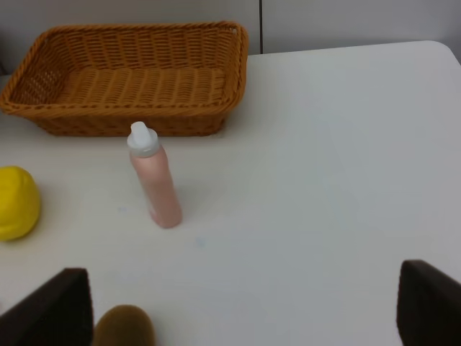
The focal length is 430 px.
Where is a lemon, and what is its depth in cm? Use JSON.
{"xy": [16, 202], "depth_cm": 43.6}
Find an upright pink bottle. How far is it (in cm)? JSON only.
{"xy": [155, 176], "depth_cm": 40.3}
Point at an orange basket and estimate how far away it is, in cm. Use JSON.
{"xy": [29, 108], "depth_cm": 52.7}
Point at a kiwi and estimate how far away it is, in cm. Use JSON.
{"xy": [124, 326], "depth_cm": 35.1}
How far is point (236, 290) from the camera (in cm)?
40.8
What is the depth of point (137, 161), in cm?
39.7
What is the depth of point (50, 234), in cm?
47.2
